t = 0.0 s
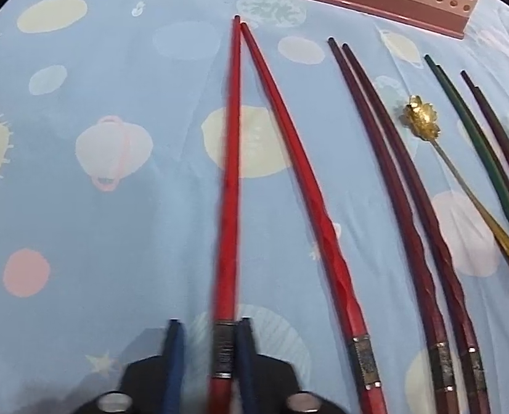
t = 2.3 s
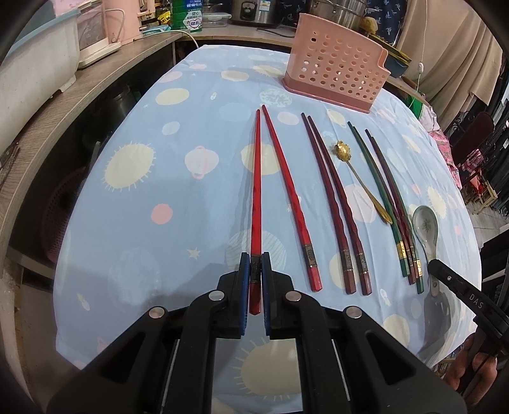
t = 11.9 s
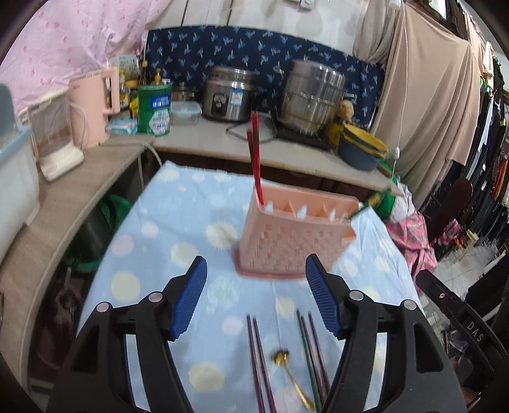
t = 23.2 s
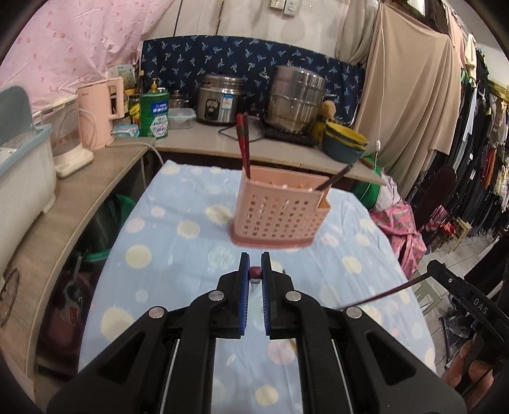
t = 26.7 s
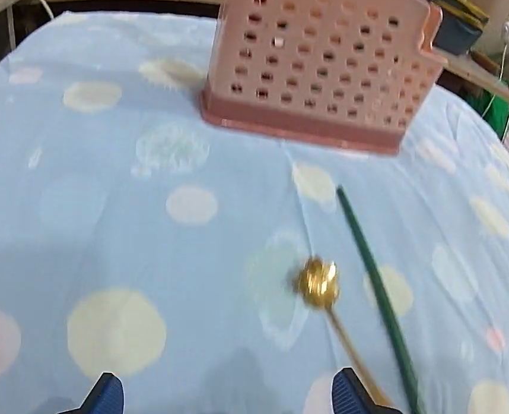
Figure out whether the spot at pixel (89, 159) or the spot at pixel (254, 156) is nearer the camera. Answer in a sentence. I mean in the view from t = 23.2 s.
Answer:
When the spot at pixel (254, 156) and the spot at pixel (89, 159) are compared by distance to the camera, the closer is the spot at pixel (89, 159).
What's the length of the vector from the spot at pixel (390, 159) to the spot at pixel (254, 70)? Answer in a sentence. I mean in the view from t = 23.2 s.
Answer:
In the real scene, the spot at pixel (390, 159) and the spot at pixel (254, 70) are separated by 1126 mm, point to point.
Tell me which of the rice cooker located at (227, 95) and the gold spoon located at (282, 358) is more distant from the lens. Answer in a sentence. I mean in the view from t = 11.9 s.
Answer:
Of the pair the rice cooker located at (227, 95) and the gold spoon located at (282, 358), the one farther out is the rice cooker.
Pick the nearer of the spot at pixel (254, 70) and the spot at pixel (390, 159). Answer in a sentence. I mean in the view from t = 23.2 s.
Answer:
Weighing the spot at pixel (254, 70) against the spot at pixel (390, 159) for camera distance, the nearer is the spot at pixel (254, 70).
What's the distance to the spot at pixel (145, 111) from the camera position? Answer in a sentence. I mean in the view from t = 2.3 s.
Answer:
Measured from the camera, the spot at pixel (145, 111) is 220 mm away.
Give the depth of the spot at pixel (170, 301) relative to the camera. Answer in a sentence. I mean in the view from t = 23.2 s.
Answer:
In camera coordinates, the spot at pixel (170, 301) has a depth of 260 mm.
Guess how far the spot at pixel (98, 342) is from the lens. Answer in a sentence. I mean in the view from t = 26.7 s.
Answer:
Relative to the camera, the spot at pixel (98, 342) sits at a depth of 144 mm.
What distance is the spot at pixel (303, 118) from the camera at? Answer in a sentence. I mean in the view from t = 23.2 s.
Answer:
The estimated depth of the spot at pixel (303, 118) from the camera is 831 mm.
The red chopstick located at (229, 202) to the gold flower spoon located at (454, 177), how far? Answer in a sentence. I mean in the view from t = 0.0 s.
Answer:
The distance from the red chopstick located at (229, 202) to the gold flower spoon located at (454, 177) is 128 mm.
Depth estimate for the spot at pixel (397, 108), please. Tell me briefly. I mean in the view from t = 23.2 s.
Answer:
The depth of the spot at pixel (397, 108) is 926 mm.
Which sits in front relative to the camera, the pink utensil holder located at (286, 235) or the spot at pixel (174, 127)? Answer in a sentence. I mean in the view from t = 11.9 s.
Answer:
Between the pink utensil holder located at (286, 235) and the spot at pixel (174, 127), the one that comes first in depth is the pink utensil holder located at (286, 235).
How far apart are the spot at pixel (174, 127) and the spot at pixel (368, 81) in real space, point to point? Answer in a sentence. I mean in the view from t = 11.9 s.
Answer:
The estimated distance from the spot at pixel (368, 81) to the spot at pixel (174, 127) is 1085 mm.
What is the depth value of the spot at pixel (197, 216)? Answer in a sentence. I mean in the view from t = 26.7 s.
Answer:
The range from the camera to the spot at pixel (197, 216) is 208 mm.
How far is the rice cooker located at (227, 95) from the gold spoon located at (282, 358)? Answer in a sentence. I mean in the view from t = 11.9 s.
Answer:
The Euclidean distance from the rice cooker located at (227, 95) to the gold spoon located at (282, 358) measures 871 mm.
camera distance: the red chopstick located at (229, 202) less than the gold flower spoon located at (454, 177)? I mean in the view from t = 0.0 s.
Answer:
yes
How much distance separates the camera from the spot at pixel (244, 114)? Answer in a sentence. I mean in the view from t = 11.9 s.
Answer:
The distance from the camera to the spot at pixel (244, 114) is 837 mm.
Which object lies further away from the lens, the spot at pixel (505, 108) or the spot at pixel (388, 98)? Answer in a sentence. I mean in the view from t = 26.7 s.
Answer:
In terms of distance to the camera, between the spot at pixel (505, 108) and the spot at pixel (388, 98) the larger belongs to the spot at pixel (505, 108).
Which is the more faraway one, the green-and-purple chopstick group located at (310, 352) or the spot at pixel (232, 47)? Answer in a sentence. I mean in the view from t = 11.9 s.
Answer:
Comparing the green-and-purple chopstick group located at (310, 352) with the spot at pixel (232, 47), the object at greater depth is the spot at pixel (232, 47).
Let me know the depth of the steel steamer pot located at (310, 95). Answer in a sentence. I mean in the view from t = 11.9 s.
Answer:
The depth at the steel steamer pot located at (310, 95) is 665 mm.
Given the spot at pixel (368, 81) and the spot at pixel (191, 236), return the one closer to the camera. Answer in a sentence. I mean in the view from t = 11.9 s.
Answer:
Looking at the spot at pixel (368, 81) and the spot at pixel (191, 236), the camera sits closer to the spot at pixel (191, 236).
